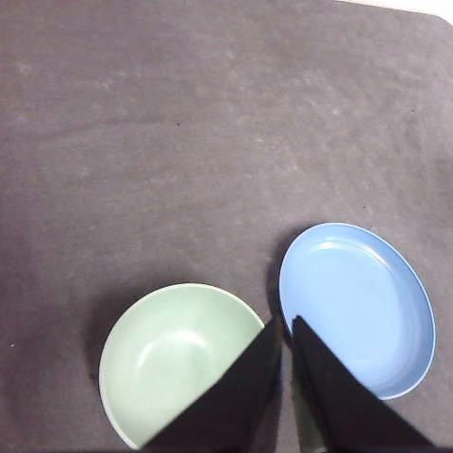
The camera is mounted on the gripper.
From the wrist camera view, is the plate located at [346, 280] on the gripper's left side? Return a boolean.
false

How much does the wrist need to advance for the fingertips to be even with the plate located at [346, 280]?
around 13.6 in

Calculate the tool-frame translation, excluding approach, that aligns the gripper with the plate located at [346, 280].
right: 2.7 in / down: 6.5 in

